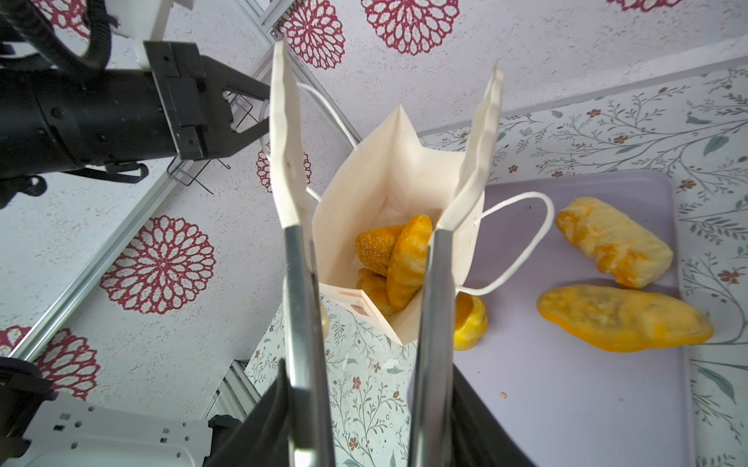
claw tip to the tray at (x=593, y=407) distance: 31.0 cm
